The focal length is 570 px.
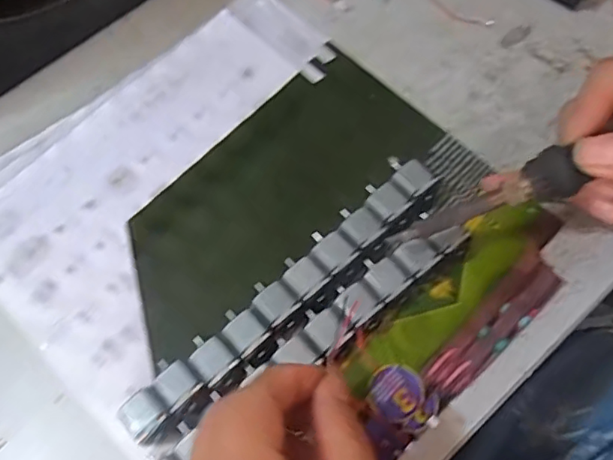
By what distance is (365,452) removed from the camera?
19.9 centimetres

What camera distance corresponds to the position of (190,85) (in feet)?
1.116

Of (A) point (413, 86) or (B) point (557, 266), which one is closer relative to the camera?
(B) point (557, 266)

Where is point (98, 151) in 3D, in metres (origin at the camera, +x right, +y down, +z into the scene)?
(-0.119, -0.045, 0.325)

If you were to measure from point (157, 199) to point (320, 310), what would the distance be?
0.112m

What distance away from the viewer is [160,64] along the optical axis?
34.9cm

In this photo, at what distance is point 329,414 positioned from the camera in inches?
8.11

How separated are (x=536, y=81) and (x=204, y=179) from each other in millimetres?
205

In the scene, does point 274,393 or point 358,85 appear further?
point 358,85

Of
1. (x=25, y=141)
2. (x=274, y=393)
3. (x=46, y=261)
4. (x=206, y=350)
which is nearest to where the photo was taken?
(x=274, y=393)

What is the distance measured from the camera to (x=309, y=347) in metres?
0.269

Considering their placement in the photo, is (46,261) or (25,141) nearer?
(46,261)

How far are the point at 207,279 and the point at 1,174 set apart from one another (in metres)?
0.138

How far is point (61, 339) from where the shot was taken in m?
0.291

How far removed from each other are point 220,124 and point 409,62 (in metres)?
0.121

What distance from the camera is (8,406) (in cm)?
28.1

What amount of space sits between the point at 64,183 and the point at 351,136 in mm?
164

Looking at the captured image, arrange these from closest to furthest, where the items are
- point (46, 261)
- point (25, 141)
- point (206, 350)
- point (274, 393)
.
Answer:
point (274, 393) → point (206, 350) → point (46, 261) → point (25, 141)

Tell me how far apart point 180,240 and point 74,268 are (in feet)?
0.188

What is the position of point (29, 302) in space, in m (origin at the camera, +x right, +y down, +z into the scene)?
(-0.145, 0.038, 0.297)

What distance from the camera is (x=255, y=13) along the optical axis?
35.8 cm

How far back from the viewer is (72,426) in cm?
27.7

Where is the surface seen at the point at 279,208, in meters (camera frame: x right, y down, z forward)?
(-0.015, -0.011, 0.307)
